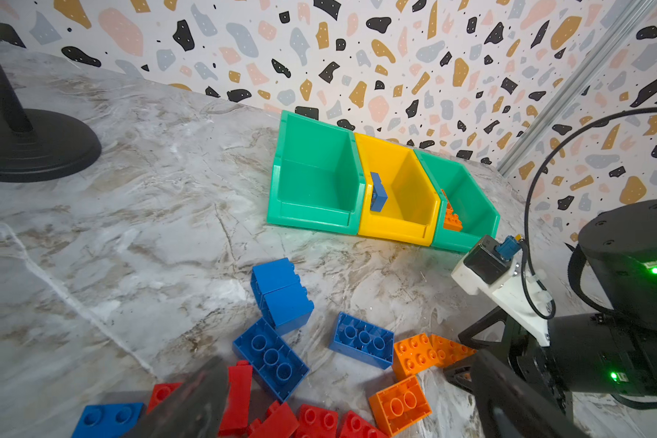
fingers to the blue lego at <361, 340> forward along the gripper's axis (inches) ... 4.6
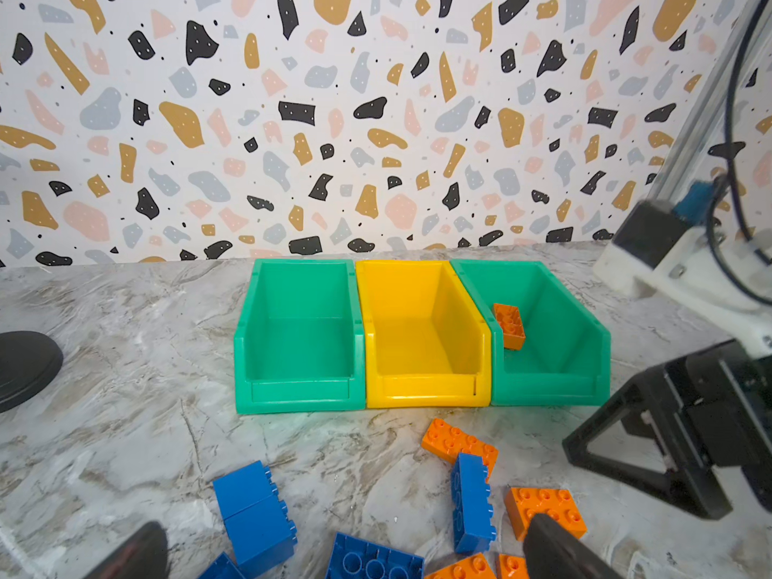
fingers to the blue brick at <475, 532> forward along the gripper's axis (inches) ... 4.1
